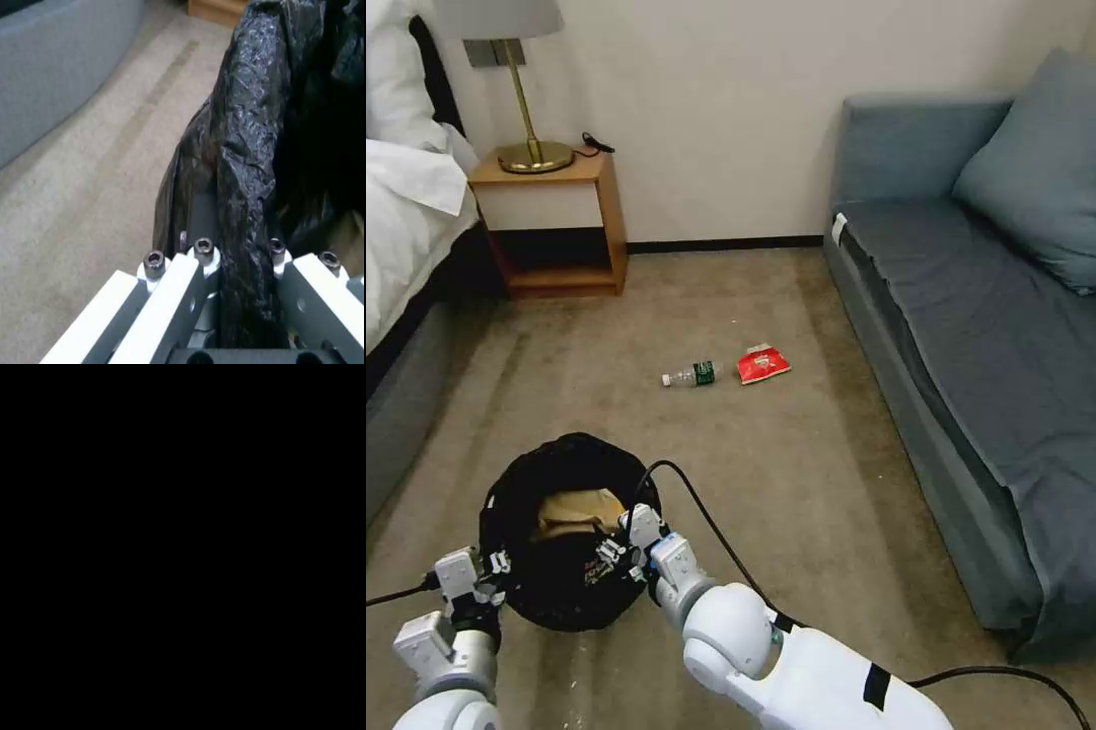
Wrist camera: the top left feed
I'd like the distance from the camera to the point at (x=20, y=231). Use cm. 43 cm
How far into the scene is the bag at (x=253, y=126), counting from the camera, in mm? 109 mm
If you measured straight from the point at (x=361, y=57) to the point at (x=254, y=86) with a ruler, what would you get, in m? 0.09 m
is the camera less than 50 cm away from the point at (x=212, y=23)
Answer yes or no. no
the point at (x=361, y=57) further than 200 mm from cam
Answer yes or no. no
